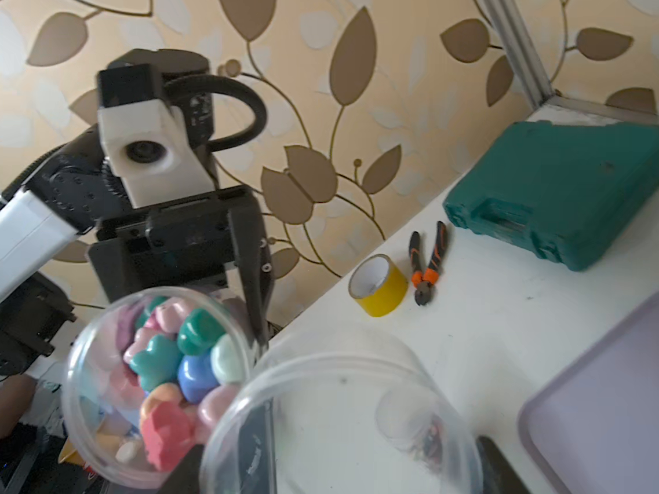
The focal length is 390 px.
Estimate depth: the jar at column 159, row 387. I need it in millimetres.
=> 138 millimetres
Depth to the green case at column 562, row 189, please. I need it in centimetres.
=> 49.2 centimetres
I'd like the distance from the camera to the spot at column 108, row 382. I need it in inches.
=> 5.4 inches
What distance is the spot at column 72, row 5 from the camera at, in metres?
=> 0.608 metres
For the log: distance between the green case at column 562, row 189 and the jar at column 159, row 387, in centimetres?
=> 51.3 centimetres
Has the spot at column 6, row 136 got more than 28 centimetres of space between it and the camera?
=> Yes
